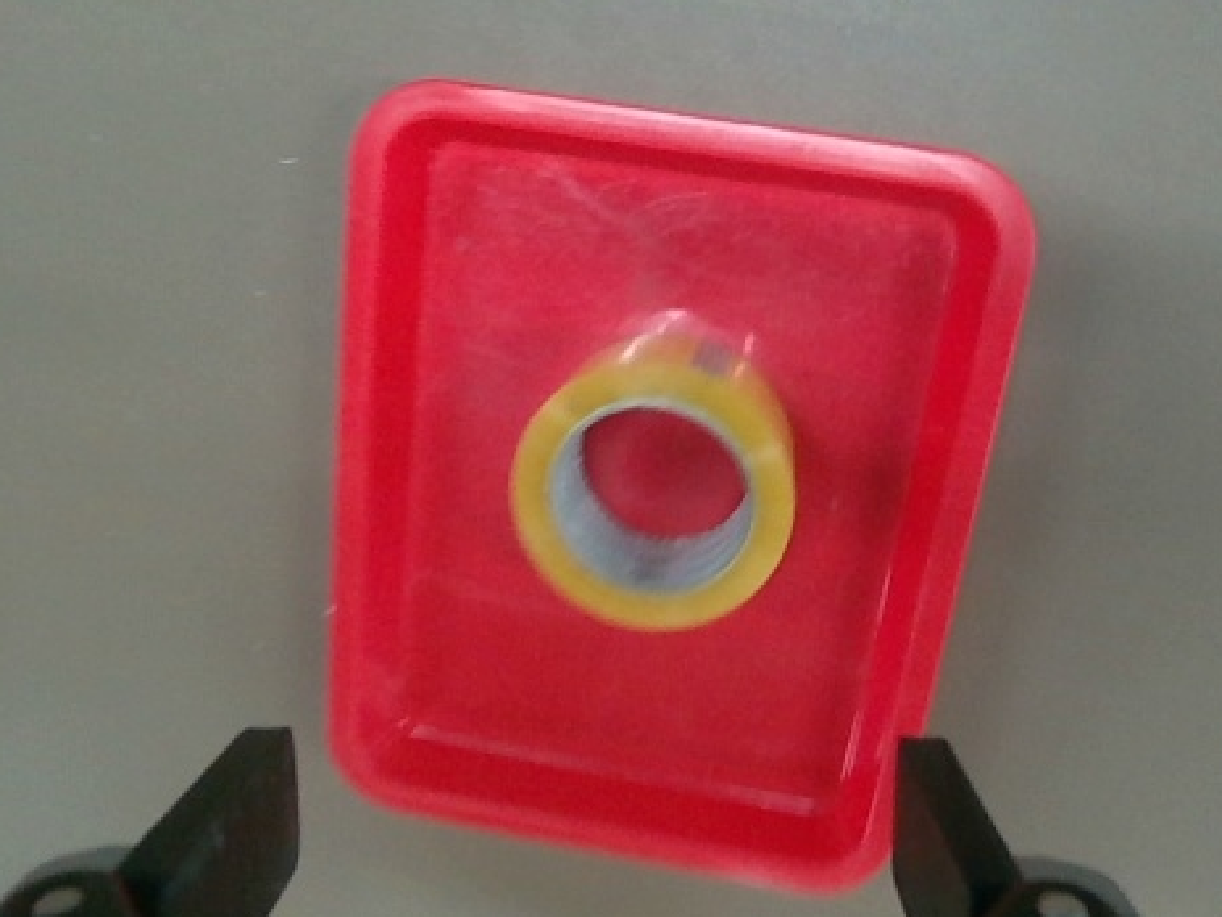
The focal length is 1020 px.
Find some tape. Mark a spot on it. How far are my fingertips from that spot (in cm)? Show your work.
Where the fingertips would meet: pixel (605, 760), depth ≈ 16.4 cm
Tape: pixel (633, 581), depth ≈ 41.8 cm
Forward = object depth − fingertip depth = 41.8 − 16.4 = 25.4 cm
Right of the fingertips ≈ -0.5 cm
Down from the fingertips ≈ 1.9 cm
Total distance = √(forward² + right² + down²) = √(25.4² + (-0.5)² + 1.9²) = 25.5 cm
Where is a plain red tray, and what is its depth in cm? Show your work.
Position in the image: (522, 225)
Edge pixels: (340, 441), (968, 534)
Size in the image = √((968 − 340)² + (534 − 441)²) = 635 px
Real size ≈ 26.5 cm
Distance from the camera = focal length × real size ÷ size in the image = 1020 × 26.5 ÷ 635 = 42.6 cm
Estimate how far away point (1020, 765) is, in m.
0.47
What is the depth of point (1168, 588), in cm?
43.4
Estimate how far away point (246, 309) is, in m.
0.45
